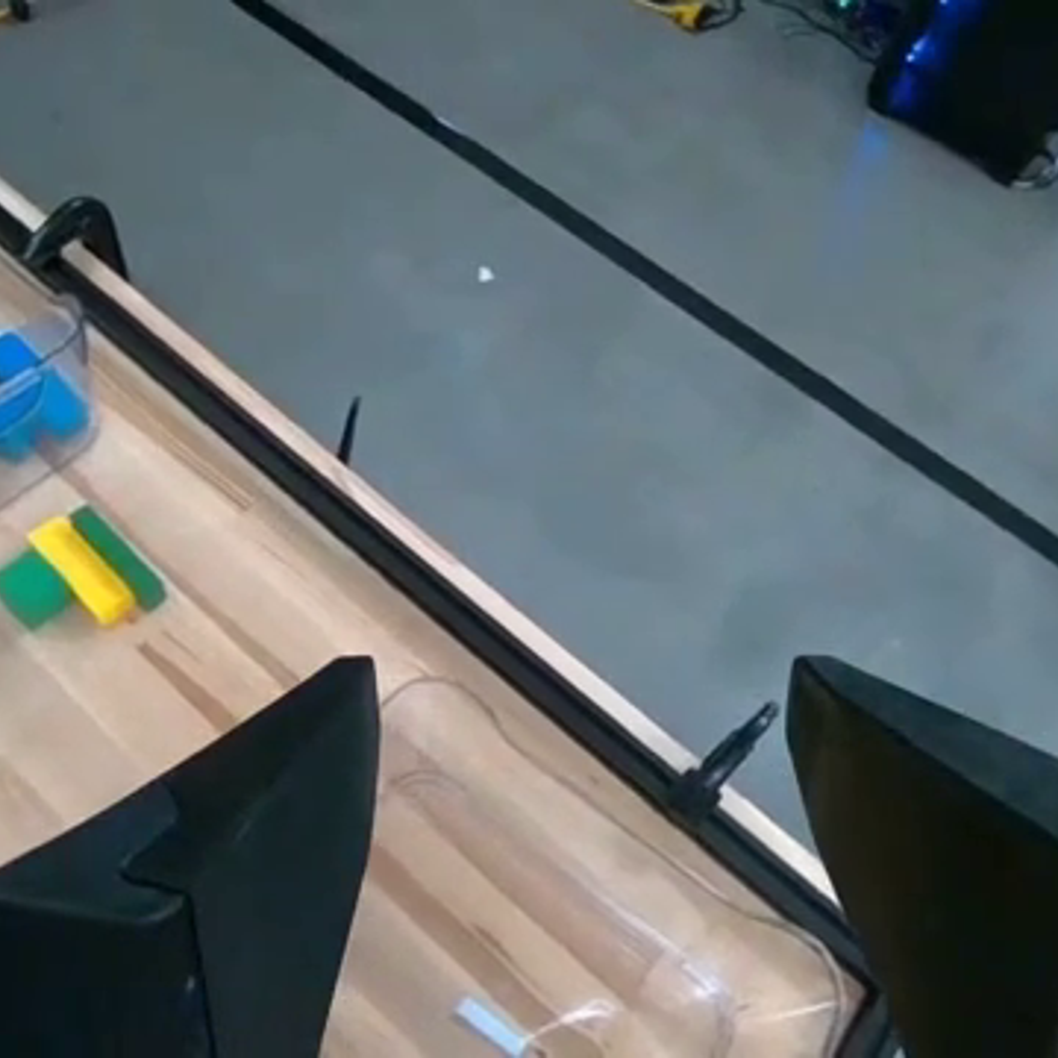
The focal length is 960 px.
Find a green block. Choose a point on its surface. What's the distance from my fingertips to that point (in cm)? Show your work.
Where the fingertips would meet: at (601, 694), depth: about 10.9 cm
Green block: at (113, 548), depth: about 58.4 cm
Ahead = object depth - fingertip depth = 58.4 - 10.9 = 47.5 cm
Right of the fingertips: about -25.2 cm
Down from the fingertips: about -0.8 cm
Straight-line distance = sqrt(ahead^2 + right^2 + down^2) = sqrt(47.5^2 + (-25.2)^2 + (-0.8)^2) = 53.8 cm
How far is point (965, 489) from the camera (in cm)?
194.5
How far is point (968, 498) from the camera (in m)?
1.931
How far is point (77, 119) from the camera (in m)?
2.167
